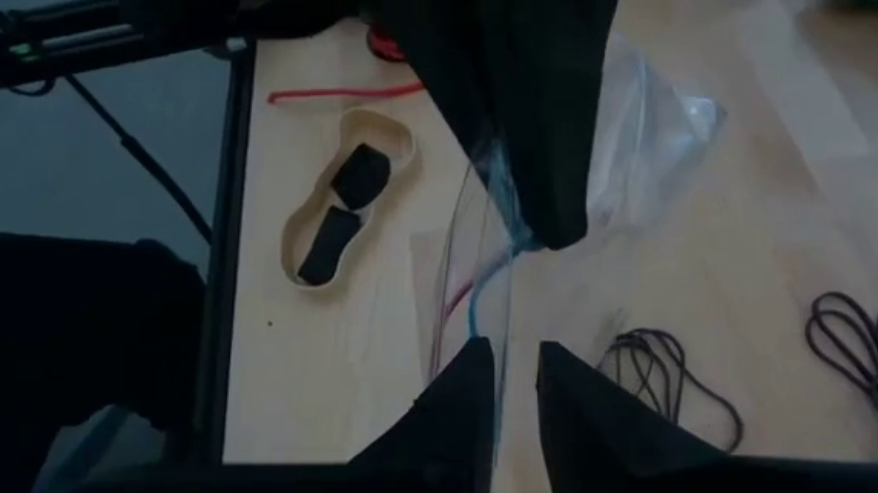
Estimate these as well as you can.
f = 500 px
**Find the left/right offset of the wooden tray at pixel column 343, row 208 relative to the tips of the gripper.**
About 9.1 centimetres to the left, I think.

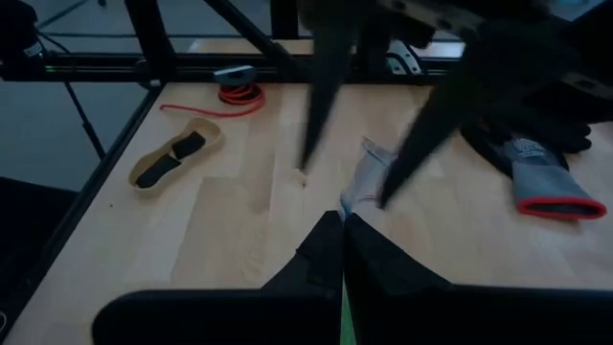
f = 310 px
**Find the left/right offset of the red cuff at pixel column 536, row 182 relative to the tips of the gripper.**
About 25.4 centimetres to the right, I think.

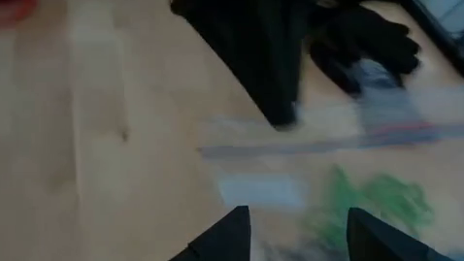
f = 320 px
**Find the left/right offset of the black glove at pixel column 366, row 36 relative to the tips of the gripper.**
About 11.6 centimetres to the right, I think.

